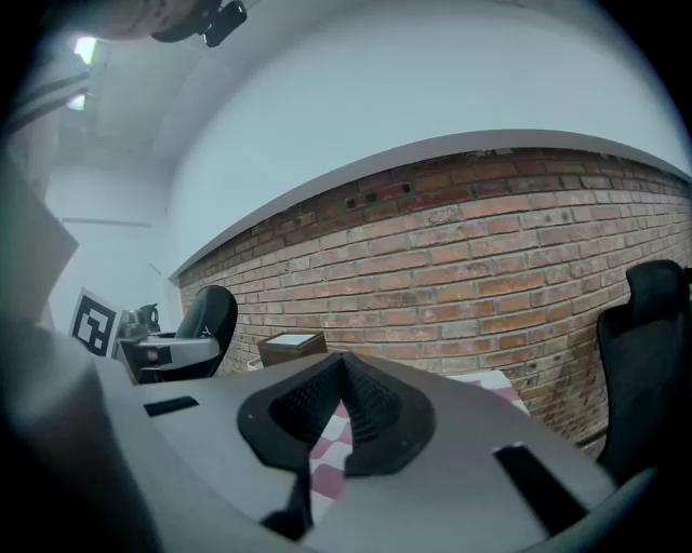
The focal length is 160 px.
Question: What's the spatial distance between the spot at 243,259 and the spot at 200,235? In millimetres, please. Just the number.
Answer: 392

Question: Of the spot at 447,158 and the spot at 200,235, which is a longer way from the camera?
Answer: spot at 200,235

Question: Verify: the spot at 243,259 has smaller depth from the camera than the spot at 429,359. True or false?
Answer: False.

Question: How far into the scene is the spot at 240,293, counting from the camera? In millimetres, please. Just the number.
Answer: 846

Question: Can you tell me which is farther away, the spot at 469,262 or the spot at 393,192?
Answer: spot at 393,192

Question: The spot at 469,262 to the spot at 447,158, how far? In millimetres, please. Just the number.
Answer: 343

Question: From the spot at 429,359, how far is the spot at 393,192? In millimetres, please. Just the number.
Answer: 553

